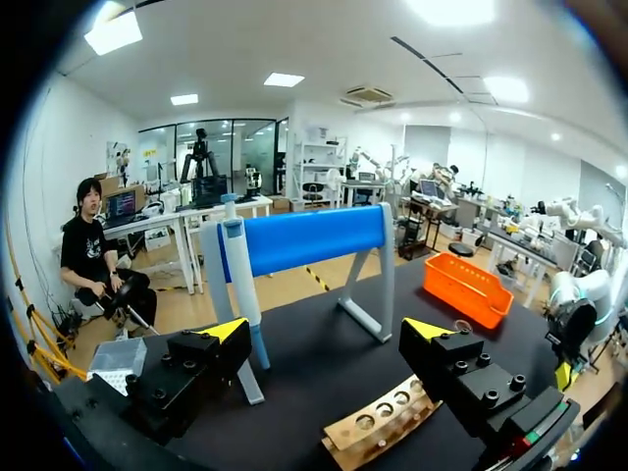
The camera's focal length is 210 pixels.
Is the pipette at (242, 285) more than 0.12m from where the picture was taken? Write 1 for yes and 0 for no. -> 1
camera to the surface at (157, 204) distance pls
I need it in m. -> 1.33m.
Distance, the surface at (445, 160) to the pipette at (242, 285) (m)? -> 5.82m.
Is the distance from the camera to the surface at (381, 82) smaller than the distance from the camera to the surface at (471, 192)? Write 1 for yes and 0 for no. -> 1
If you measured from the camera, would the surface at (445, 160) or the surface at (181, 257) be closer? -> The surface at (181, 257).
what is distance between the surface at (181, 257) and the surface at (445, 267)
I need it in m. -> 1.80m.
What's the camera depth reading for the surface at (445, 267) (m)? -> 0.61m.
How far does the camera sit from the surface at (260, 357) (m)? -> 0.24m.
